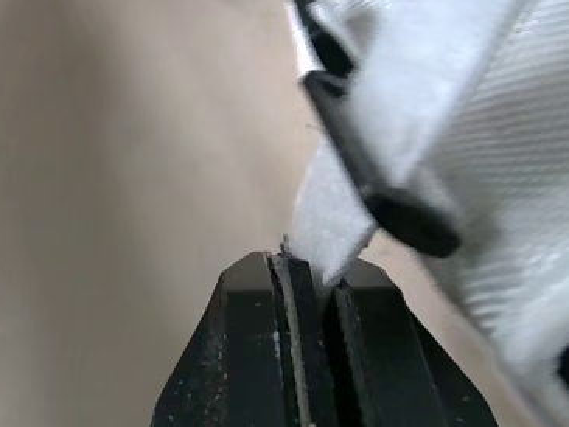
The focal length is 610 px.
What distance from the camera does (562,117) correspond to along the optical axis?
0.069 meters

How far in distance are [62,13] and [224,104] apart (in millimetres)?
86

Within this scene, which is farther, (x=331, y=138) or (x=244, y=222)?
(x=244, y=222)

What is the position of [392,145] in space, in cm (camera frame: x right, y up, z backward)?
(1.2, 0.8, -7.0)

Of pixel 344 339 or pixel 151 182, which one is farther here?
pixel 151 182

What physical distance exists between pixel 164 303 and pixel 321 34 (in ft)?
0.302

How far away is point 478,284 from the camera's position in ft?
0.255

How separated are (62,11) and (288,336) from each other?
191 mm

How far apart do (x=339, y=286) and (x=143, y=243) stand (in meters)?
0.107

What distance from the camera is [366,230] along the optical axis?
0.232ft

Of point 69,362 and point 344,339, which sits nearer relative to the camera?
point 344,339

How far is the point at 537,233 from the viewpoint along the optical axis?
2.89 inches

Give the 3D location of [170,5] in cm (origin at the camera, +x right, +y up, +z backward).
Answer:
(-3.8, 6.8, -19.6)

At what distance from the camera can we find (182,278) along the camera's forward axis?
164 millimetres

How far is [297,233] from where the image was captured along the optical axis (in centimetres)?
8.5

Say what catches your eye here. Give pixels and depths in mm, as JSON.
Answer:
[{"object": "white woven strap", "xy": [324, 224], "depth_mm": 78}]

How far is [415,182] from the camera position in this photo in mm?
69

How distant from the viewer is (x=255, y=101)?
0.567 feet
